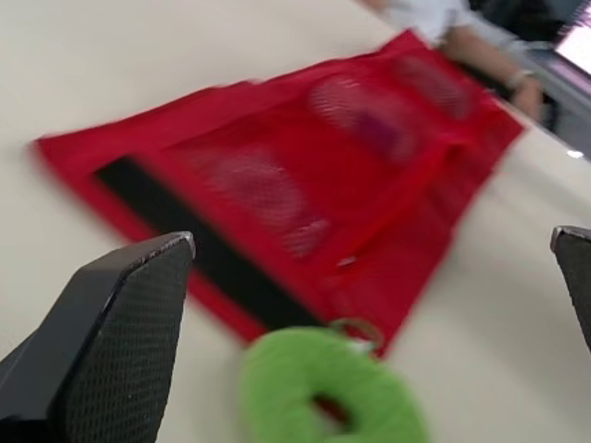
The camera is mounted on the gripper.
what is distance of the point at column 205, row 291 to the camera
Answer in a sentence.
Looking through the camera, the point at column 205, row 291 is about 8.8 in away.
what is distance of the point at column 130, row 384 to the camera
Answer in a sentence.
Looking through the camera, the point at column 130, row 384 is about 2.9 in away.
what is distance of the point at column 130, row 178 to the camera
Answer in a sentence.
Looking through the camera, the point at column 130, row 178 is about 9.9 in away.
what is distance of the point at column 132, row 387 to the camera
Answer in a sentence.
Looking through the camera, the point at column 132, row 387 is about 2.9 in away.
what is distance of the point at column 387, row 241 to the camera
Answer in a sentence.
Looking through the camera, the point at column 387, row 241 is about 12.3 in away.
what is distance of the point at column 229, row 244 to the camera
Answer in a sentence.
Looking through the camera, the point at column 229, row 244 is about 9.7 in away.
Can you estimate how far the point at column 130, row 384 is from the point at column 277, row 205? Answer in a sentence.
The 3D distance between the point at column 277, row 205 and the point at column 130, row 384 comes to 8.2 in.
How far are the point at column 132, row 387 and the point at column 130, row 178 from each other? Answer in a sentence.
The distance of the point at column 132, row 387 from the point at column 130, row 178 is about 7.5 in.
